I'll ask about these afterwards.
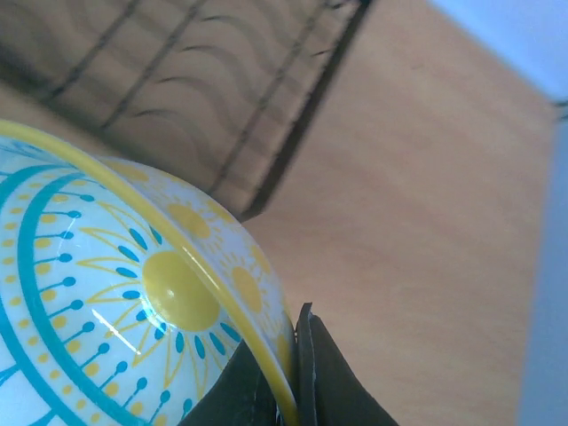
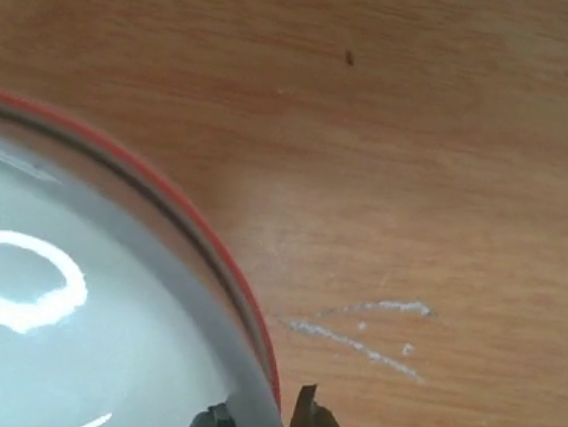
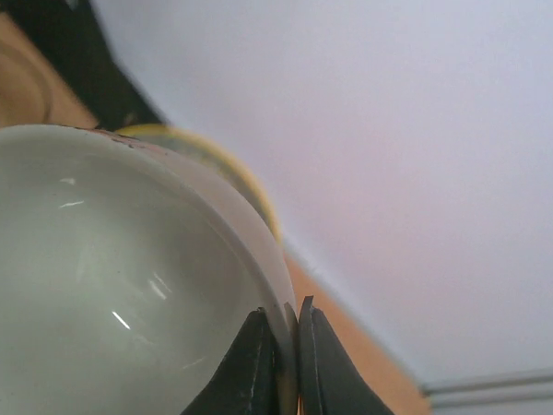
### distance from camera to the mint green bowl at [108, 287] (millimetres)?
Around 137mm.

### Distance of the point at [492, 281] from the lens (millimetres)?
Around 388mm.

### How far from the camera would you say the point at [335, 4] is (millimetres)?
Around 258mm.

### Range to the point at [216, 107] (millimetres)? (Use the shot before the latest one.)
Around 146mm.

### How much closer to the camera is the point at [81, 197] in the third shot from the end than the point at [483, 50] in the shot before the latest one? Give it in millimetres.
34mm.

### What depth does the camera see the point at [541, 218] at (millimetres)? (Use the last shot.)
Around 325mm.

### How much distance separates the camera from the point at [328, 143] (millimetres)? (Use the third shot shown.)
Around 331mm.

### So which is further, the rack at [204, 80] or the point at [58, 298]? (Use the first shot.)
The rack at [204, 80].

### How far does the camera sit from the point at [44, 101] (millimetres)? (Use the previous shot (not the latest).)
Around 140mm.

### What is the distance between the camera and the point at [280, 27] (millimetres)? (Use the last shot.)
Around 278mm.

